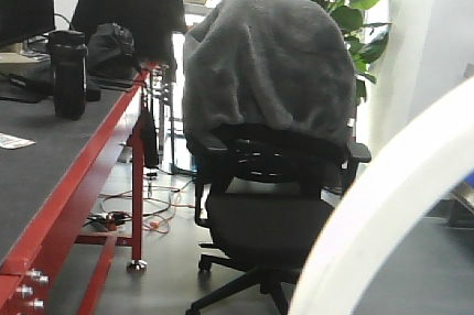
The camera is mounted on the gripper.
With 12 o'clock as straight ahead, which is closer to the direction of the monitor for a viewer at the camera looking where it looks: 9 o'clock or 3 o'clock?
9 o'clock
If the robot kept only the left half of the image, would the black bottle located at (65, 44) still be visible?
yes
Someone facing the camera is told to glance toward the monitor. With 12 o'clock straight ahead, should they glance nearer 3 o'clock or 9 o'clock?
3 o'clock
